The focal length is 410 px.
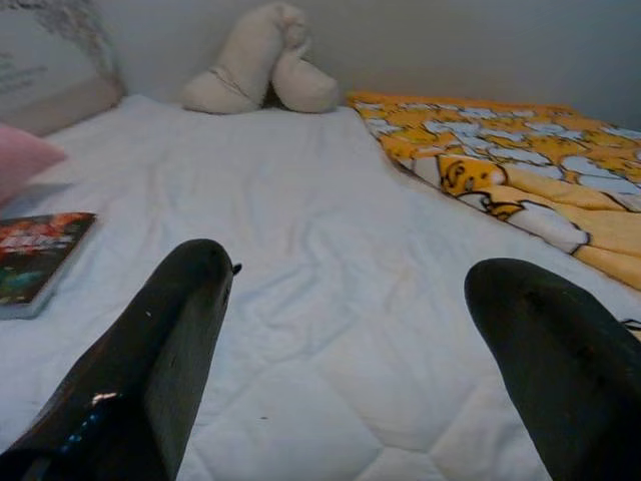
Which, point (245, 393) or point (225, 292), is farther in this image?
point (245, 393)

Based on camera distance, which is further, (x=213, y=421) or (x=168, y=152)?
(x=168, y=152)

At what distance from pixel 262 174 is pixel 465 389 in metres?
0.531

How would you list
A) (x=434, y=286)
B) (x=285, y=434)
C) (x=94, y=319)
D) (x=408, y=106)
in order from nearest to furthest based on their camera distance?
(x=285, y=434) < (x=94, y=319) < (x=434, y=286) < (x=408, y=106)

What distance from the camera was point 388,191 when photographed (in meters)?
0.726

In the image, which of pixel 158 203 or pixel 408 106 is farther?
pixel 408 106

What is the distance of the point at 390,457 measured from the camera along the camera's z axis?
33.2 centimetres

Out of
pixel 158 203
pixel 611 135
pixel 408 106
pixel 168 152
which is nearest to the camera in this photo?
pixel 158 203

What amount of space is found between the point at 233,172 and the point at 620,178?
2.454 feet

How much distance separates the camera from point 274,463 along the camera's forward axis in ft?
1.051

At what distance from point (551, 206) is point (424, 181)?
22.6 centimetres

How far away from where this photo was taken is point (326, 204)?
0.662 m

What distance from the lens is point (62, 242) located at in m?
0.491

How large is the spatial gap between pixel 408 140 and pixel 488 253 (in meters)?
0.496

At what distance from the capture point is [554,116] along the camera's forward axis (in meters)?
1.315

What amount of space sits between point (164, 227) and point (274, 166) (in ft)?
0.985

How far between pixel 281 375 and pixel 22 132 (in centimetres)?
52.6

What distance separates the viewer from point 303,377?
1.187 ft

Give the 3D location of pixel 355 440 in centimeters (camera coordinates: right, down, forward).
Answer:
(2.7, 16.4, 33.3)

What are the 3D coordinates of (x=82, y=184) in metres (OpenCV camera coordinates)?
(-0.402, -0.090, 0.685)

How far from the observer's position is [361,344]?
394mm

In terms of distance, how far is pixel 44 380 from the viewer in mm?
339

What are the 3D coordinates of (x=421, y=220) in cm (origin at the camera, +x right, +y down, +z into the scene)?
(15.3, -2.7, 63.1)
